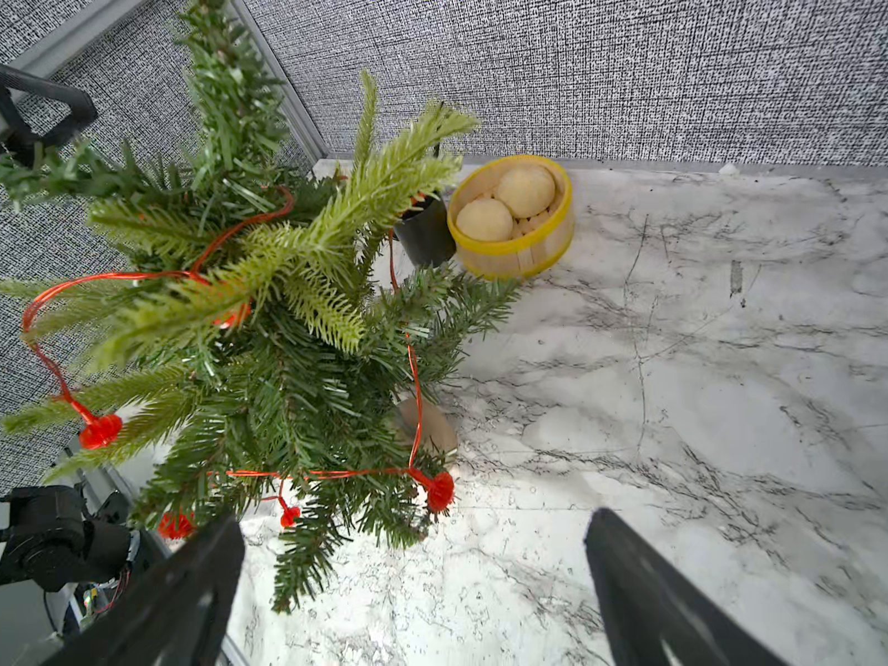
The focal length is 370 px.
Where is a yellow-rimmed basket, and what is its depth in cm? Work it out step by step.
Location: (518, 257)
Endpoints: (448, 222), (571, 212)
Apparent span = √((571 - 448)² + (222 - 212)²) = 123 px
Actual span ≈ 15.9 cm
Depth = focal length × actual span / apparent span = 370 × 15.9 / 123 = 47.8 cm
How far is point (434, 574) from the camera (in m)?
0.360
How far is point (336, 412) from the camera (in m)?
0.208
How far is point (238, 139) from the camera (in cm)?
14.7
